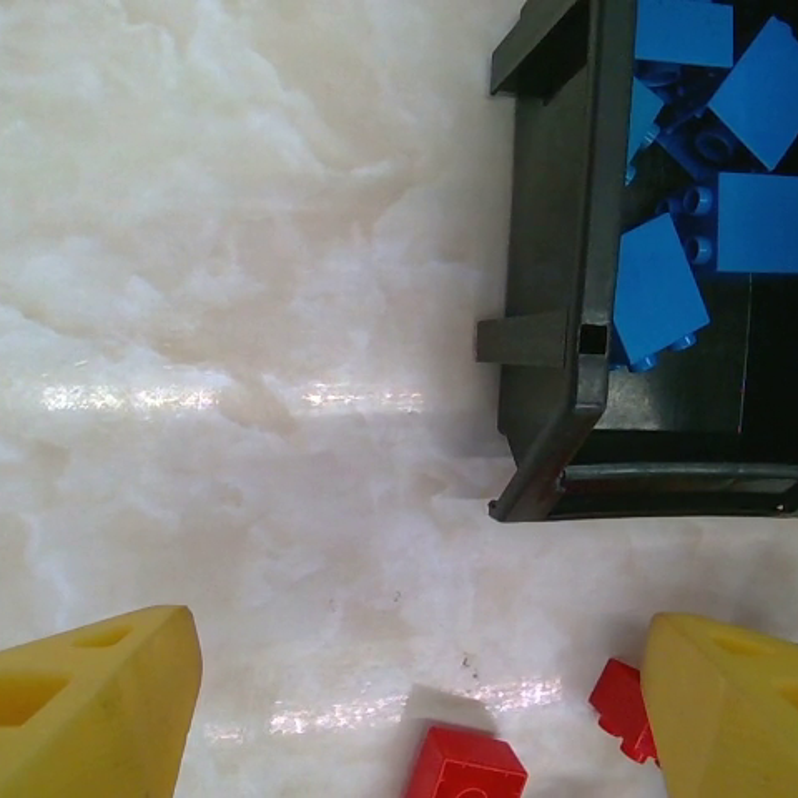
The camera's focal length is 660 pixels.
<question>If the wrist camera were remounted upside down, on which side of the blue lego located at [662, 311] would the gripper show up in its photos, right or left?</question>
<answer>Right</answer>
<question>Would a gripper entering from the left border of the photo reach the blue plastic brick located at [777, 87] sooner than one entering from the right border?</question>
<answer>No</answer>
